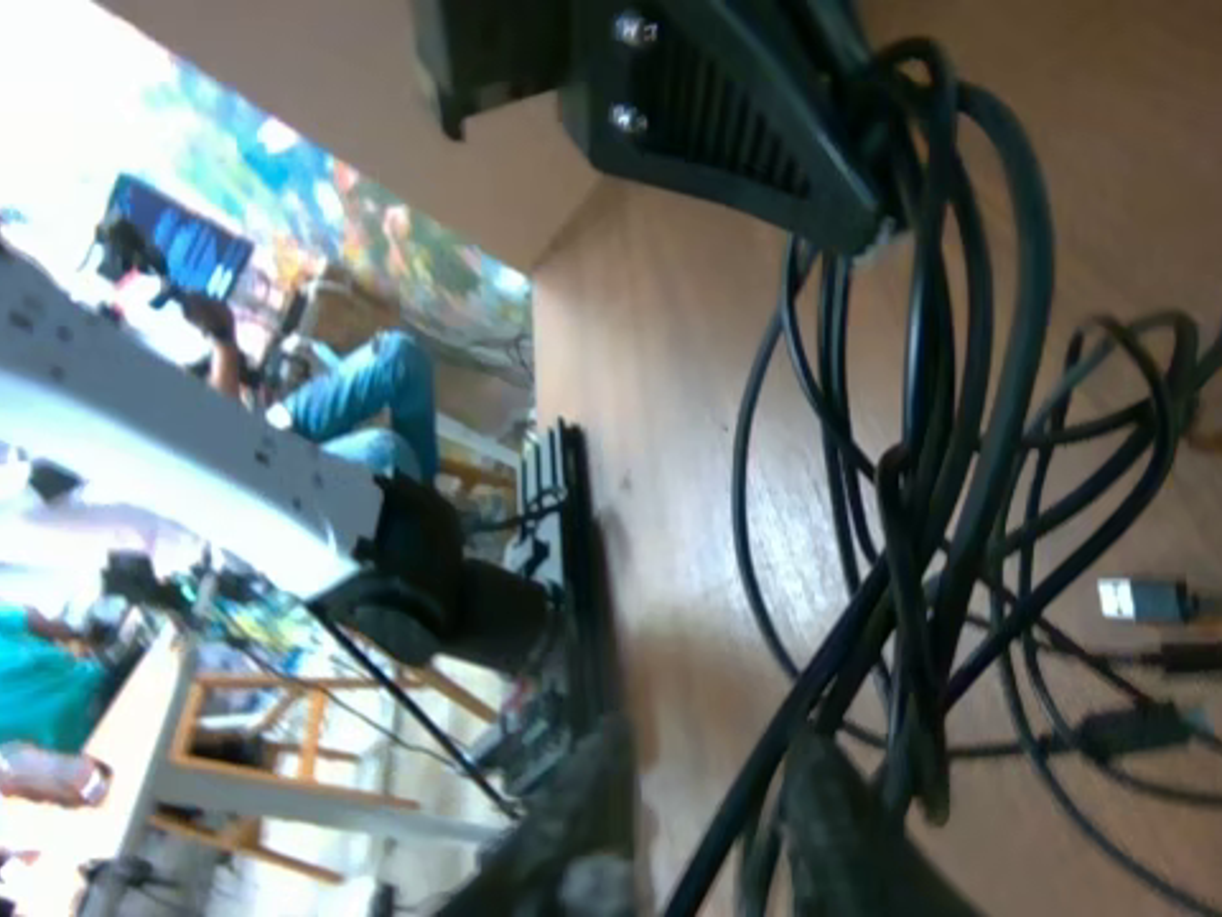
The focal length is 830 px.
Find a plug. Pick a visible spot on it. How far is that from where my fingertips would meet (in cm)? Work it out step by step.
Where the fingertips would meet: pixel (716, 759), depth ≈ 9.5 cm
Plug: pixel (1136, 599), depth ≈ 28.6 cm
Ahead = object depth - fingertip depth = 28.6 - 9.5 = 19.1 cm
Right of the fingertips ≈ 14.6 cm
Down from the fingertips ≈ 1.5 cm
Straight-line distance = sqrt(ahead^2 + right^2 + down^2) = sqrt(19.1^2 + 14.6^2 + 1.5^2) = 24.1 cm
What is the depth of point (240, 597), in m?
1.308
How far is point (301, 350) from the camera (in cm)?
227.6
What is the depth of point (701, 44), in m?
0.157
